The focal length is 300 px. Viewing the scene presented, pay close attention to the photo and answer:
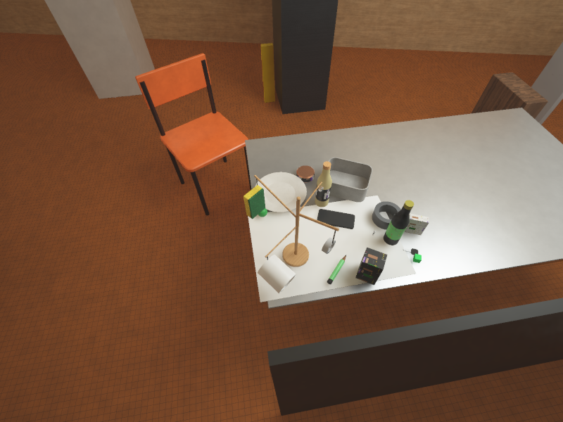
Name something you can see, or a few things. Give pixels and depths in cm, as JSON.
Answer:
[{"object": "box", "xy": [371, 266], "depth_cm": 100.8}, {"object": "bottle", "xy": [398, 224], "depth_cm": 108.8}, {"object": "bin", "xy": [350, 178], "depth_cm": 141.5}]

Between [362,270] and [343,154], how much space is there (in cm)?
68.5

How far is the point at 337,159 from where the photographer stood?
4.554 ft

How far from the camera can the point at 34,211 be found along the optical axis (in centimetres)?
215.0

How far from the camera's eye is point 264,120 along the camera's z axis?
2755 millimetres

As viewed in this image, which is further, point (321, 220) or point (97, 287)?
point (97, 287)

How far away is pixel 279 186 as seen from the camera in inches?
54.72

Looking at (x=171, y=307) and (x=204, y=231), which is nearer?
(x=171, y=307)

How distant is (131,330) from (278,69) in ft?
7.574

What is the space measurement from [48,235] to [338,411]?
209.6 cm

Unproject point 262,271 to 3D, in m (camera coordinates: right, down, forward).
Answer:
(-0.062, 0.193, 0.960)

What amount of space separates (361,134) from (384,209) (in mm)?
522

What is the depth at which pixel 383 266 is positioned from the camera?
1.000m

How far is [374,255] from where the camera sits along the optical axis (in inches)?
40.34

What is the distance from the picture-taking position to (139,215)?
2.114 meters

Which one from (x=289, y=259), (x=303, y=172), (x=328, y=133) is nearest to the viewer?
(x=289, y=259)

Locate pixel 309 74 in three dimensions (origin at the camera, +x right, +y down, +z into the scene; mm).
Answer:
(236, -1154, 2540)

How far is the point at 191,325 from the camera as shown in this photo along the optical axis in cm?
165.0
